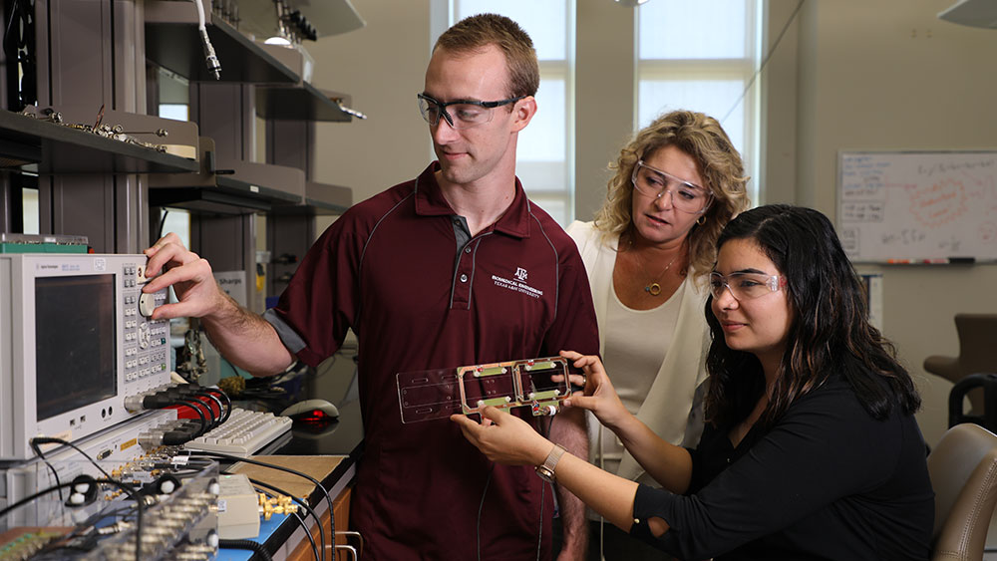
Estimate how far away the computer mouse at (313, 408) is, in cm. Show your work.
Edges: (280, 412), (339, 412)
Actual size ≈ 14.0 cm
Size in pixels = 339 - 280 = 59 px
Focal length ≈ 750 px
Depth = focal length × actual size / size in pixels = 750 × 14.0 / 59 = 178.0 cm
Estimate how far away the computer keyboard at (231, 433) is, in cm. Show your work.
Edges: (183, 448), (292, 421)
Actual size ≈ 22.0 cm
Size in pixels = √((292 - 183)² + (448 - 421)²) = 112 px
Depth = focal length × actual size / size in pixels = 750 × 22.0 / 112 = 147.3 cm
